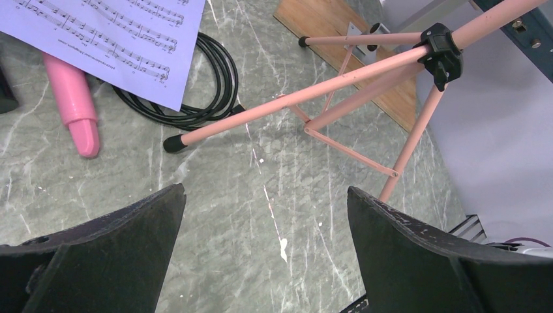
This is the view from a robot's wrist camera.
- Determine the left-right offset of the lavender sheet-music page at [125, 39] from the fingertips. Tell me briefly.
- Looks like 179 millimeters left.
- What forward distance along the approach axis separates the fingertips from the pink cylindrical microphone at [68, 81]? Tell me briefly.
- About 159 millimeters.
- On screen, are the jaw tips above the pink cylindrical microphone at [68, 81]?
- No.
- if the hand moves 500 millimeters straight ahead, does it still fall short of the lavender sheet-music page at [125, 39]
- no
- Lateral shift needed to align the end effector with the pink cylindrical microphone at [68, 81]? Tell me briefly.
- Something like 209 millimeters left.
